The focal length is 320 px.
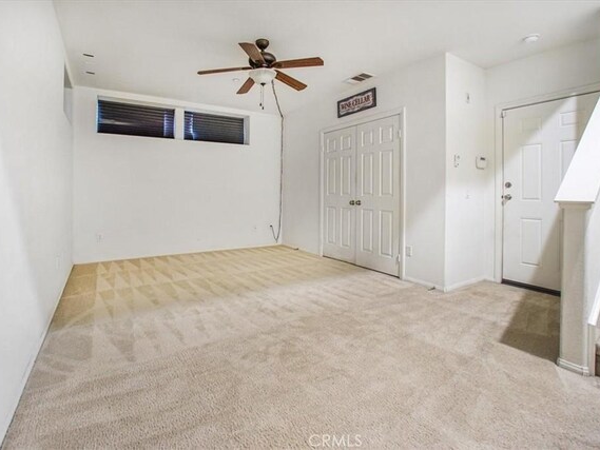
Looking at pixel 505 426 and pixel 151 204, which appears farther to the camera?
pixel 151 204

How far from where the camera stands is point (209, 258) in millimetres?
5089

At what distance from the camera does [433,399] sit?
1.64 metres

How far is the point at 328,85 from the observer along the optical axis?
455 cm

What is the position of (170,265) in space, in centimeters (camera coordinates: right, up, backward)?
(-188, -58, -462)

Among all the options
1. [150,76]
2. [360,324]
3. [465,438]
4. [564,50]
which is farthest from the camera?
[150,76]

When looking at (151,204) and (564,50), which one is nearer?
(564,50)

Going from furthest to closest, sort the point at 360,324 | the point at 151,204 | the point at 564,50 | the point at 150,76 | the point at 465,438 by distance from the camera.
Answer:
the point at 151,204, the point at 150,76, the point at 564,50, the point at 360,324, the point at 465,438

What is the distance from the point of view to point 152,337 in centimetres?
230

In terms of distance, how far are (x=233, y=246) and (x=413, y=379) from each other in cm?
458

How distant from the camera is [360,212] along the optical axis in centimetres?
458

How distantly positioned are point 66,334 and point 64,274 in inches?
61.6

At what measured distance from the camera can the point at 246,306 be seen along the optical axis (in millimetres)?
2970

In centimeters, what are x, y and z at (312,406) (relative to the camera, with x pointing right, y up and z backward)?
(6, -88, -158)

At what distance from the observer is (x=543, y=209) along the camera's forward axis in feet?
11.5

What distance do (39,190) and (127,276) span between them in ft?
6.37

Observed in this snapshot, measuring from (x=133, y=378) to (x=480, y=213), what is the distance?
12.7ft

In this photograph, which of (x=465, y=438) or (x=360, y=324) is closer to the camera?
(x=465, y=438)

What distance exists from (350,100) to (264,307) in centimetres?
320

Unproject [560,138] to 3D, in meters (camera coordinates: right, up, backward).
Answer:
(2.63, 0.88, -3.36)

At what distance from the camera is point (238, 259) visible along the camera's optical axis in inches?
198

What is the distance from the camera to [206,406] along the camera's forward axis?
1.56 meters

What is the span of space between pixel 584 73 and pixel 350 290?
3071 mm
